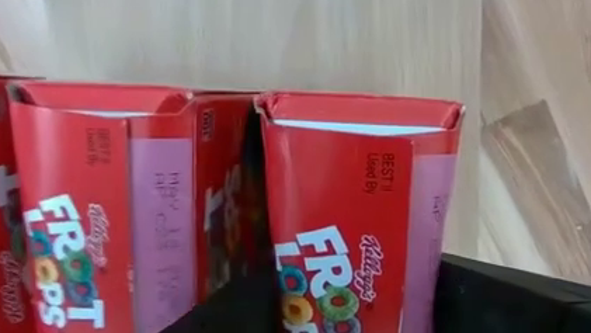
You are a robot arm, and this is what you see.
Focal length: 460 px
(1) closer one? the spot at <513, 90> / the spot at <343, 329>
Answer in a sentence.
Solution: The spot at <343, 329> is nearer the lens.
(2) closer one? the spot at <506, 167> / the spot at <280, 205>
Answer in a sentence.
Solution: The spot at <280, 205> is nearer the lens.
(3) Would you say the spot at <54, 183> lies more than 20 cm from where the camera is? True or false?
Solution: False.
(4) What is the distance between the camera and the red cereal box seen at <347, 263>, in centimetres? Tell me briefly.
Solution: 8.5 cm, roughly.
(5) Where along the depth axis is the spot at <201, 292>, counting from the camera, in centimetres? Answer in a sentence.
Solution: The spot at <201, 292> sits about 9.6 cm away.
